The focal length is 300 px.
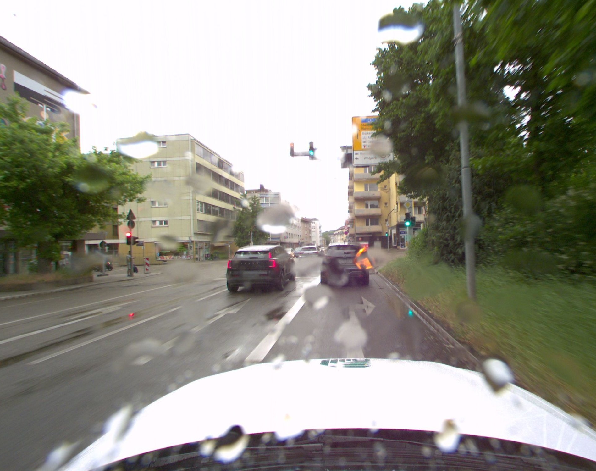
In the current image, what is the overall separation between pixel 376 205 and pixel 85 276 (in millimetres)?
45587

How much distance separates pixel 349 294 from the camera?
10281mm

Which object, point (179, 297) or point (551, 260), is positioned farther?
point (179, 297)

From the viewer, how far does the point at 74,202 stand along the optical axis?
17.4 m

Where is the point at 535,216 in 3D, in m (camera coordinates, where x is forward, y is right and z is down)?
(5.05, 4.36, -0.35)

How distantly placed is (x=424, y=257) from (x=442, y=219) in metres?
2.93

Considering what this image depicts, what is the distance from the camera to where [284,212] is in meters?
79.1

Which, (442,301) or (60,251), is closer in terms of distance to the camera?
(442,301)

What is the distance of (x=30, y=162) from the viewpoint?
1525cm

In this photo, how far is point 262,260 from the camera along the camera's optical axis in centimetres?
972

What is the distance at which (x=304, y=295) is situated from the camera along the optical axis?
9257mm

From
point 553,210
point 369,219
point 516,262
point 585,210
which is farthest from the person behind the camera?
point 369,219

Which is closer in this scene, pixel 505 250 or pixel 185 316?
pixel 505 250

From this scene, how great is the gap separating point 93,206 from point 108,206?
36.8 inches

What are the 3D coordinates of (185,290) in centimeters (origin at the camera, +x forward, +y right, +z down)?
(1145, -385, 194)

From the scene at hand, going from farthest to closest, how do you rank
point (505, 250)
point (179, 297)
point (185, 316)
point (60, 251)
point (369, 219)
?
point (369, 219)
point (60, 251)
point (179, 297)
point (185, 316)
point (505, 250)

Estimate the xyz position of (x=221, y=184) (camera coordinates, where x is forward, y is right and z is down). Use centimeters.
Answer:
(5969, -1375, -938)

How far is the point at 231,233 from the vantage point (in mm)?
63482

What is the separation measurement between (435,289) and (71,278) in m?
18.6

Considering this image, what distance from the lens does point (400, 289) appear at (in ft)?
28.1

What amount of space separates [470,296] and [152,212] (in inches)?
2029

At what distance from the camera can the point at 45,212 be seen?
16784 millimetres

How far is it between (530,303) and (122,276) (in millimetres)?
26011
